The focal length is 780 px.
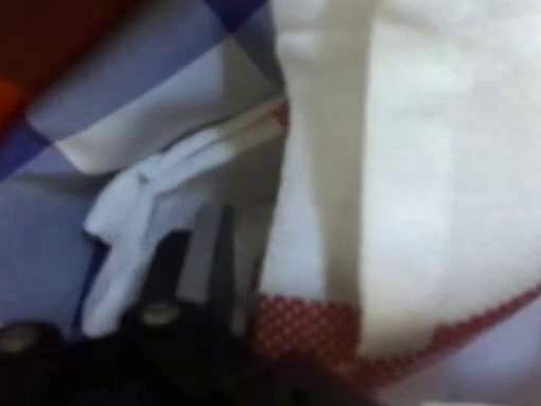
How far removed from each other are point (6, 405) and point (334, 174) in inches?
2.57

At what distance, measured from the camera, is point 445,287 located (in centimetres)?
13.8

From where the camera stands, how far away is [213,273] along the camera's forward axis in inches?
5.09

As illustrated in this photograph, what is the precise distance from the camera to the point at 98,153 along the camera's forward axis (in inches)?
6.27

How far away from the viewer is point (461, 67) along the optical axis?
0.412 ft

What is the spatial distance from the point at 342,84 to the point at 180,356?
54 mm

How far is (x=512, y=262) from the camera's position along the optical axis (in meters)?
0.138

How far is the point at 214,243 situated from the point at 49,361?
41mm

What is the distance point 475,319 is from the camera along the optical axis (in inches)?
5.57

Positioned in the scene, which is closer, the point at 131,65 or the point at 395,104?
the point at 395,104

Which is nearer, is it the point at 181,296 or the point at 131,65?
the point at 181,296

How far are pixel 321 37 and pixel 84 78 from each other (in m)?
0.050

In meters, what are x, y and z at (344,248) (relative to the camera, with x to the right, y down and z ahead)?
(0.013, 0.008, 0.140)

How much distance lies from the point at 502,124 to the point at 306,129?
1.31 inches

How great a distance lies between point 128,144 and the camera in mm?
160

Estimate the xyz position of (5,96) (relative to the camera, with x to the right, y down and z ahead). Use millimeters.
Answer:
(-52, -21, 154)

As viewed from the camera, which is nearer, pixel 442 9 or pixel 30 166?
pixel 442 9

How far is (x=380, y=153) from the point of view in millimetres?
129

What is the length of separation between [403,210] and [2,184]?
0.262 feet

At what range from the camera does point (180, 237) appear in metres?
0.147

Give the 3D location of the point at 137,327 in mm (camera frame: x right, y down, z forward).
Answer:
(-19, 18, 114)
